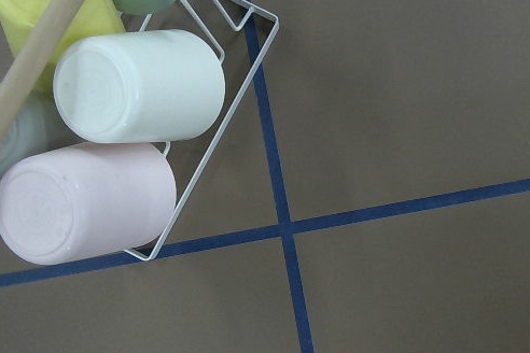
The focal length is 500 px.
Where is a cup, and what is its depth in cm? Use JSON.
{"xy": [82, 201], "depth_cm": 25.5}
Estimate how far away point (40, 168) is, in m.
0.255
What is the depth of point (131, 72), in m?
0.263
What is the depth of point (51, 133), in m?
0.288
